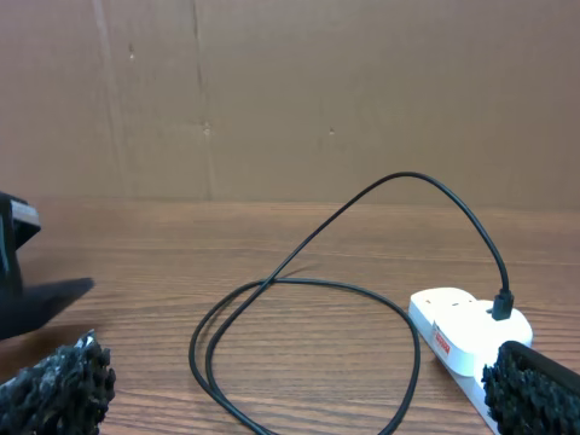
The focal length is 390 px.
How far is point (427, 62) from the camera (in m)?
0.54
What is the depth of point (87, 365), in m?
0.08
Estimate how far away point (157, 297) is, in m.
0.41
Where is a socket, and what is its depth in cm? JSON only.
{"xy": [454, 332], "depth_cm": 29.3}
